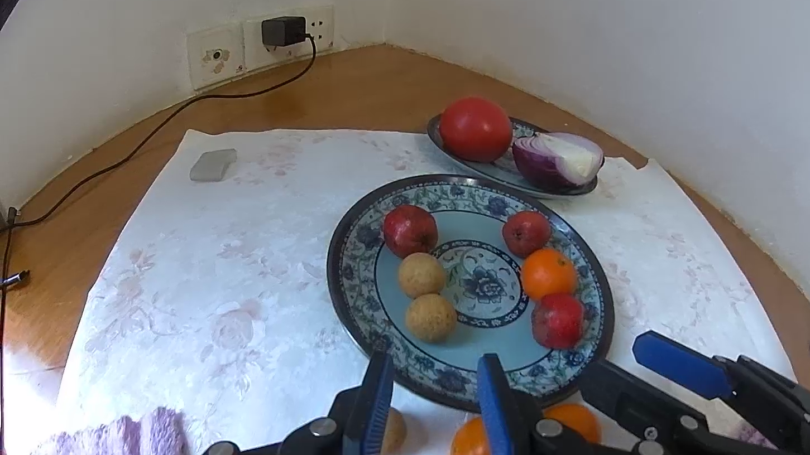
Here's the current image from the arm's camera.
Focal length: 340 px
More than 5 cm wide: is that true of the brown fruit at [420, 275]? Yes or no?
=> No.
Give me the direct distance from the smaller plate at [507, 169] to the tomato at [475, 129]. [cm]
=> 5.2 cm
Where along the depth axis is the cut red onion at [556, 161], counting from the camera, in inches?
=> Around 9.6 in.
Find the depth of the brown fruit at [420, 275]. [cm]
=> 17.2 cm.
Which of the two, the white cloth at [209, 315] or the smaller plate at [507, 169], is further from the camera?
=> My answer is the smaller plate.
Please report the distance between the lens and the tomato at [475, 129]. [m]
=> Approximately 0.268 m.
